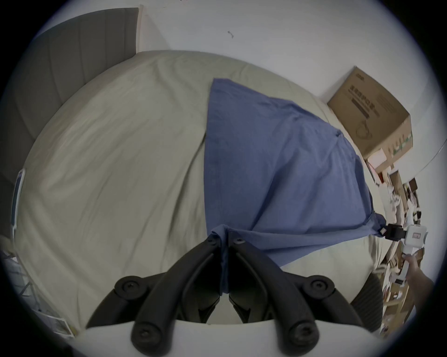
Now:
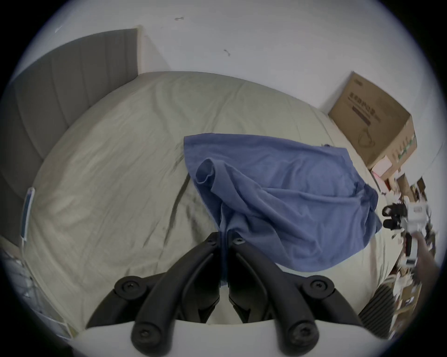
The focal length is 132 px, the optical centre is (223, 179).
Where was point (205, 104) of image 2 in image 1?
[211, 79]
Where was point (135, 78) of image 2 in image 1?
[132, 56]
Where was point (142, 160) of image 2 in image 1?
[148, 126]
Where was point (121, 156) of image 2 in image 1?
[123, 123]
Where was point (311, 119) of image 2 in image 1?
[312, 105]
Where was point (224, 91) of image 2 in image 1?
[228, 69]
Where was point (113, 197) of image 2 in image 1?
[114, 166]
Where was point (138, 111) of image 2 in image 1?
[140, 82]
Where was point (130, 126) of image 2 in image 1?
[132, 95]
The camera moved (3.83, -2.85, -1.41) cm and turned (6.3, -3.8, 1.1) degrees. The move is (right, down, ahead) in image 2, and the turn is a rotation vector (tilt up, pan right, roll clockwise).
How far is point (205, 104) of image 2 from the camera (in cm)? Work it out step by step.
Match in image 1: (211, 79)
Lens distortion: too large to triangulate
Estimated depth ≈ 37.6 cm
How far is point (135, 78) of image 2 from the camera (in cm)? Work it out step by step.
Match in image 1: (132, 56)
Lens distortion: too large to triangulate
Estimated depth ≈ 52.7 cm
